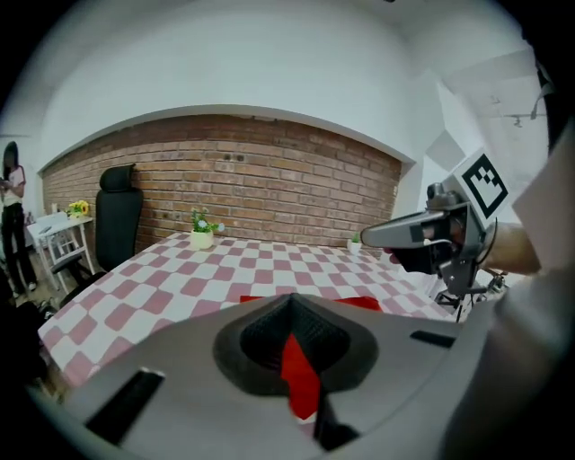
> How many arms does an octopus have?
Eight arms
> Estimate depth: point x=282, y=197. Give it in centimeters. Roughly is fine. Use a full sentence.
Seen from the camera, point x=282, y=197 lies at a depth of 73 cm.
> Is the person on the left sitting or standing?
Standing
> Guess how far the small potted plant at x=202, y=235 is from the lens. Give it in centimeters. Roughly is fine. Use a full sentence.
Along the camera's viewing axis, the small potted plant at x=202, y=235 is 55 cm out.
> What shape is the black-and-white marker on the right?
Square
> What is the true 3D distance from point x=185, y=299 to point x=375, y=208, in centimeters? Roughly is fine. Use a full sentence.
The vector from point x=185, y=299 to point x=375, y=208 has a length of 107 cm.
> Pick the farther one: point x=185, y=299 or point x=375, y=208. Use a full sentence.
Of point x=185, y=299 and point x=375, y=208, the one sitting further away is point x=375, y=208.
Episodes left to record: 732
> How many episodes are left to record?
732 episodes
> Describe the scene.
A gripper reaches over a table with a pink and white checkered cover, with some red material near its jaws. Another gripper device is held up on the right, and small potted plants stand on the table. Behind are a brick and white wall, a black chair and a person standing at the left.
